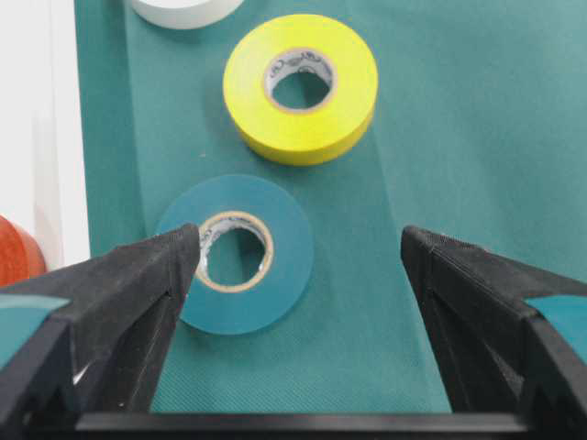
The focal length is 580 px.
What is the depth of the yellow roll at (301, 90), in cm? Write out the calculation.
Physical size ~ 7.3 cm
Edges: (224, 90), (376, 90)
Size in the image = 376 - 224 = 152 px
Distance from the camera = focal length * physical size / size in the image = 580 * 7.3 / 152 = 27.9 cm
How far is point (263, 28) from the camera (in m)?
0.290
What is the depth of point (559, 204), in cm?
27.0
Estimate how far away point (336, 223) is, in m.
0.276
